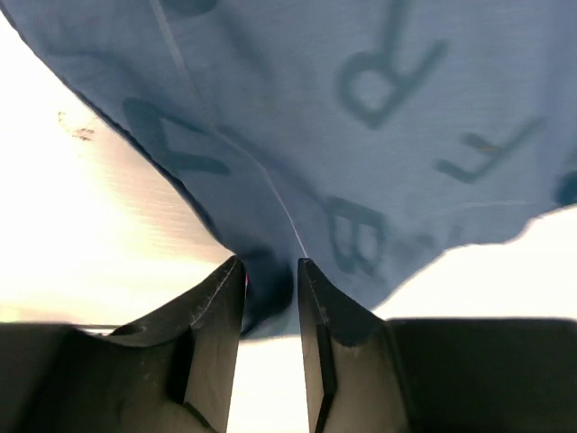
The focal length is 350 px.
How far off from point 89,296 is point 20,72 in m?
0.133

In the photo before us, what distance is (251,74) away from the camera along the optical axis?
0.554 feet

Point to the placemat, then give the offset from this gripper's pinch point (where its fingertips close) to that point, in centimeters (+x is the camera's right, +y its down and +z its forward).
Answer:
(361, 134), offset (5.1, -6.8, 5.7)

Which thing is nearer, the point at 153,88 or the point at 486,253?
the point at 153,88

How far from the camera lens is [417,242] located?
0.279 m

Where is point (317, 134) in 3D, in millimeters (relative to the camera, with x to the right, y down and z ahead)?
(19, -49, 200)

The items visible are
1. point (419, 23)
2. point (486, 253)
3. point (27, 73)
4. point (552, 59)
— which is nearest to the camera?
point (27, 73)

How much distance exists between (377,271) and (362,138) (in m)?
0.122

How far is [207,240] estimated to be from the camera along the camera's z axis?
0.713 ft

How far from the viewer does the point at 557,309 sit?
43.9cm

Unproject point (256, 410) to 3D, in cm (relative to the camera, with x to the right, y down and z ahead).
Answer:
(-3.0, 20.0, 37.1)

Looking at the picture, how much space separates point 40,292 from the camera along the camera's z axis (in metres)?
0.207

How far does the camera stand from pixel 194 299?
0.308ft

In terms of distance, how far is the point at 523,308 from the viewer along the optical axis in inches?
16.05

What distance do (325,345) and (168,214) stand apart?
156mm

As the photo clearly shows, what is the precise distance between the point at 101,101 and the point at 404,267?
9.67 inches

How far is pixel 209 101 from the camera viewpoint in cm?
17.3

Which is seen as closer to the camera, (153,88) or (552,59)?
(153,88)
